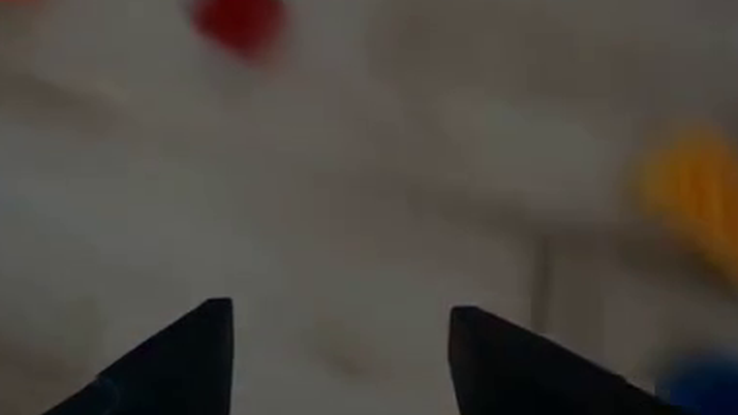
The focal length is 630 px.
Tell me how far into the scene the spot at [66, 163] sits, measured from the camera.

The camera is 28.5 cm from the spot at [66, 163].

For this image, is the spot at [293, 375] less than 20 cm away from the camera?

no

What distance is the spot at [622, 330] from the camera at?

29.1 cm.

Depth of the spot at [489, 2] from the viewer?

28.5 cm.

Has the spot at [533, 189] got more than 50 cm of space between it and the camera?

no

